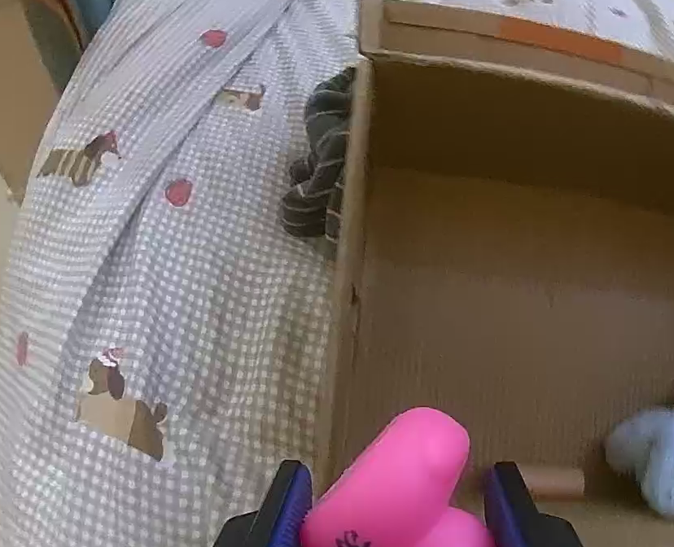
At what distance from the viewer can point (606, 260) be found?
0.267 metres

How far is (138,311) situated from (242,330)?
0.212 ft

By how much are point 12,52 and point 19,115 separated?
14.7 centimetres

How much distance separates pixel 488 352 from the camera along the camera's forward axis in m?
0.259

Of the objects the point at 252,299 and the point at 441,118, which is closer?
the point at 441,118

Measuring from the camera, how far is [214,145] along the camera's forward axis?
37.6 cm

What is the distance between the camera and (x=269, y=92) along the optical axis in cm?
41.8

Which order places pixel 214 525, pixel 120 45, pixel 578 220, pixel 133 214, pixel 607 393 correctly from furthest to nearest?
1. pixel 120 45
2. pixel 133 214
3. pixel 578 220
4. pixel 607 393
5. pixel 214 525

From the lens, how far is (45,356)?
281 mm

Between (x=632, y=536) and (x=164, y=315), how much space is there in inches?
10.84

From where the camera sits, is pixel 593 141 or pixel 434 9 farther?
pixel 434 9

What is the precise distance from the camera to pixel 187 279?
308mm

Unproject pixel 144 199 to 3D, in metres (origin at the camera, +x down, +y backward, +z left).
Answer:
(-0.056, -0.345, 0.140)

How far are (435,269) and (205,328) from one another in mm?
138

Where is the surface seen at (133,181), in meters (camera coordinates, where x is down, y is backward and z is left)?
(-0.071, -0.348, 0.151)

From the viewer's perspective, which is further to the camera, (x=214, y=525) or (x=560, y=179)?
(x=560, y=179)

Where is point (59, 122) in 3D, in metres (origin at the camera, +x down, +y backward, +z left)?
(-0.143, -0.393, 0.254)

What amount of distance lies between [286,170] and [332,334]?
8.84 inches

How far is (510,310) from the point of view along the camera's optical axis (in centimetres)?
26.4

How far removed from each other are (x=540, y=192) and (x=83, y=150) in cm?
34.3

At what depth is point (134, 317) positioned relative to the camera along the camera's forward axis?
28.3 centimetres

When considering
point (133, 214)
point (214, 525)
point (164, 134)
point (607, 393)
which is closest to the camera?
point (214, 525)

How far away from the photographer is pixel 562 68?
0.332 m
